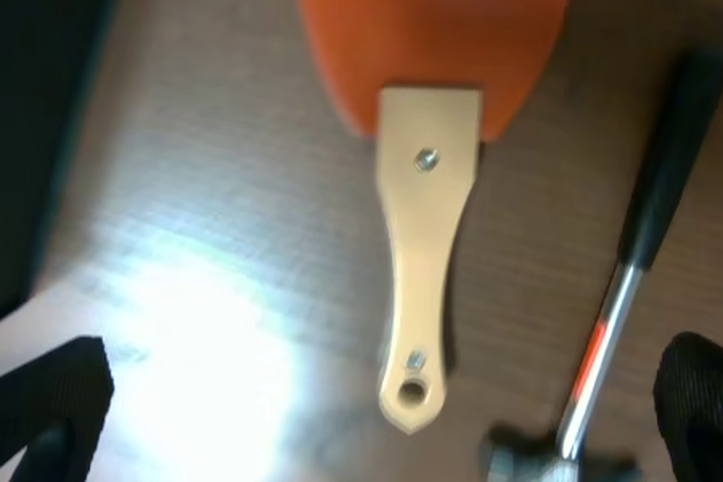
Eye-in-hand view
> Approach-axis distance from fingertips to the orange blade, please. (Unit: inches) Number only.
4.7
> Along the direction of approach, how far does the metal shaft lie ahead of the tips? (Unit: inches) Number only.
3.7
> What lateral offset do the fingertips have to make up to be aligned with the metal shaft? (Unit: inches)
right by 4.0
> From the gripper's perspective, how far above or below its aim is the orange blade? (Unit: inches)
up by 2.1
